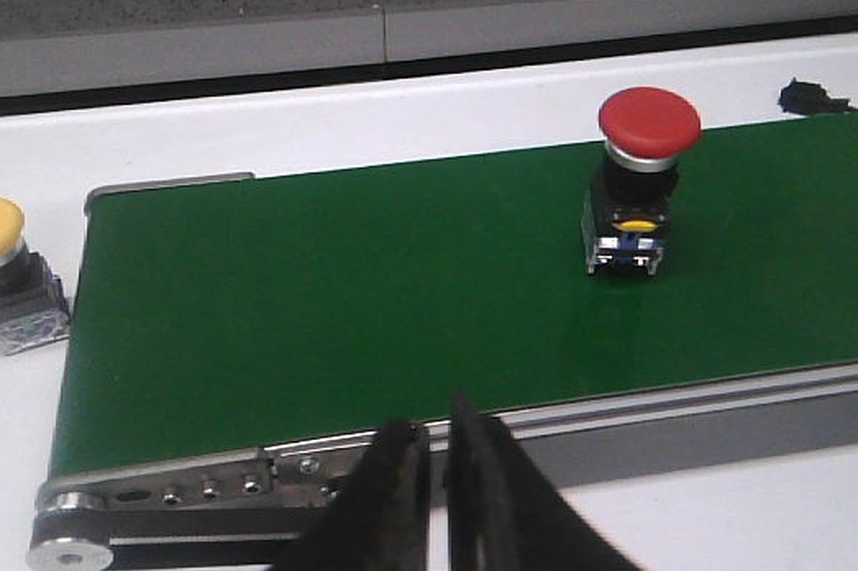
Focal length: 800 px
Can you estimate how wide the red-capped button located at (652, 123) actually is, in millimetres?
About 36 millimetres across.
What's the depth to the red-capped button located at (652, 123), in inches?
Looks like 11.8 inches.
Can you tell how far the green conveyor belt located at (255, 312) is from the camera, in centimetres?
Looks like 34.0 centimetres.
